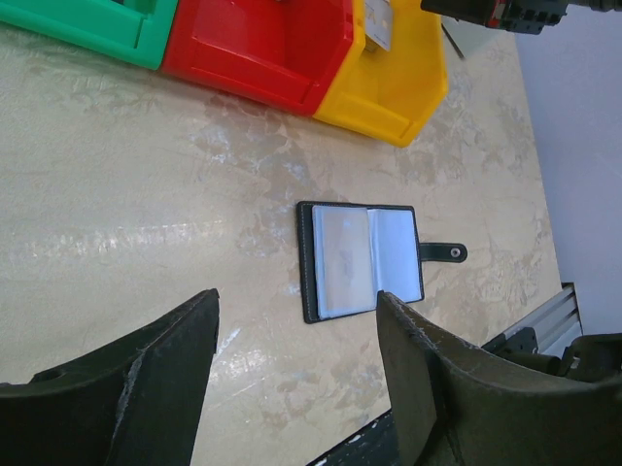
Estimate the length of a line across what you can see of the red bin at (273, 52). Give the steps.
Physical span ≈ 12.7 cm
Edge pixels: (164, 57), (344, 57)
Span in pixels = 344 - 164 = 180 px
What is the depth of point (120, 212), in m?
0.239
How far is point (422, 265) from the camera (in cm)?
42.3
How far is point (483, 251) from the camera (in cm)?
51.0
